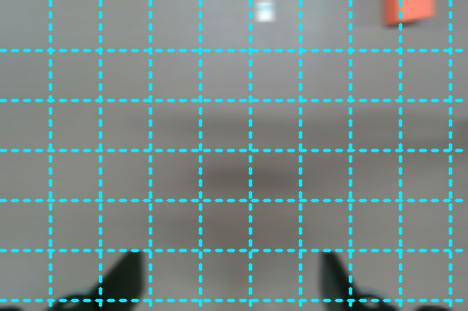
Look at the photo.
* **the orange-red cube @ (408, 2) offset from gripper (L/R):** 23.1 centimetres to the right
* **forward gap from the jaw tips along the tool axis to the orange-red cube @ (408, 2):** 27.9 centimetres
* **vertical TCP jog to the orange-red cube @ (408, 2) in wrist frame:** 24.0 centimetres up
